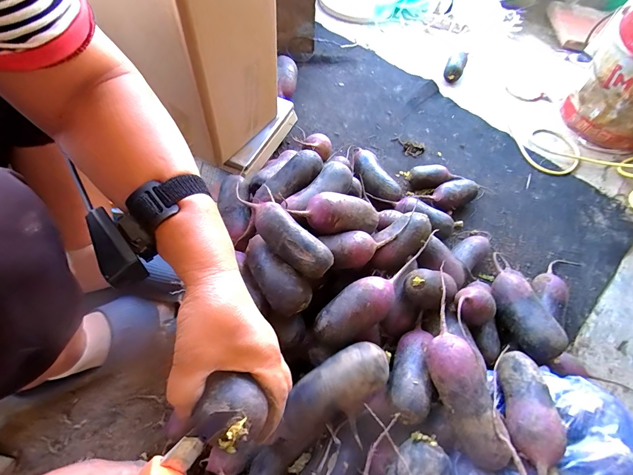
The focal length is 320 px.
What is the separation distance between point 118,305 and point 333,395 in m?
0.380

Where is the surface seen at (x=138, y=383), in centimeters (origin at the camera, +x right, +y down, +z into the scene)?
(-29.6, 24.2, 52.3)

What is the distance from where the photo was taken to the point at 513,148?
93.4cm

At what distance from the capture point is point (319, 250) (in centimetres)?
44.6

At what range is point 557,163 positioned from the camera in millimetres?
896

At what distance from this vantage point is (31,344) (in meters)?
0.219

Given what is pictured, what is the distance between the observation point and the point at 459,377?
0.387 metres

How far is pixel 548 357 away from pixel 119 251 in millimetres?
606

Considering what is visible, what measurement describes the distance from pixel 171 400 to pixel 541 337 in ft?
1.710

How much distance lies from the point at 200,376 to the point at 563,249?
2.694 feet

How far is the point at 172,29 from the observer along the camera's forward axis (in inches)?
16.59

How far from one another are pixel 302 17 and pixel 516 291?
0.997 m

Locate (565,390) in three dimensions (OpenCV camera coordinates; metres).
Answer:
(0.339, 0.207, 0.429)

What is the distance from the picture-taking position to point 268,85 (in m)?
0.643

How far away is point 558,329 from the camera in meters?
0.498

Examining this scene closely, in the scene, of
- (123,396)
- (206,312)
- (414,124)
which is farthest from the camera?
(414,124)

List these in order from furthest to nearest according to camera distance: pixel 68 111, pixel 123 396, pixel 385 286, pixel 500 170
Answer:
pixel 500 170 → pixel 123 396 → pixel 385 286 → pixel 68 111

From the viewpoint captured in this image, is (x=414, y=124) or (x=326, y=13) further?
(x=326, y=13)

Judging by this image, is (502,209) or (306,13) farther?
(306,13)

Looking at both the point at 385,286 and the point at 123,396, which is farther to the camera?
the point at 123,396

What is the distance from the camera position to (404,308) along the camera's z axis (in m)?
0.514

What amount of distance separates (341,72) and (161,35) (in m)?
0.782

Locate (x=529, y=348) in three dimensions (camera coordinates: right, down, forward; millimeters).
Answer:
(338, 176, 500)
